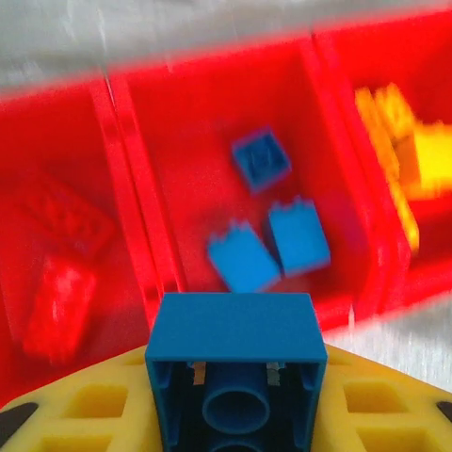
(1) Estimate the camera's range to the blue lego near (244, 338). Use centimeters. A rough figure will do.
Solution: Roughly 7 cm from the viewpoint.
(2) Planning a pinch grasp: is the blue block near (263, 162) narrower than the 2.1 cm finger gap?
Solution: no
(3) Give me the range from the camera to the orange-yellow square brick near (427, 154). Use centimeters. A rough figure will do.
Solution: Roughly 26 cm from the viewpoint.
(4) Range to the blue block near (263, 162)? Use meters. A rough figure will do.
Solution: 0.26 m from the camera.
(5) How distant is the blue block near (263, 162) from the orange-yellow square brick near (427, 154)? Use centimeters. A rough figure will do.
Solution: Around 12 cm.
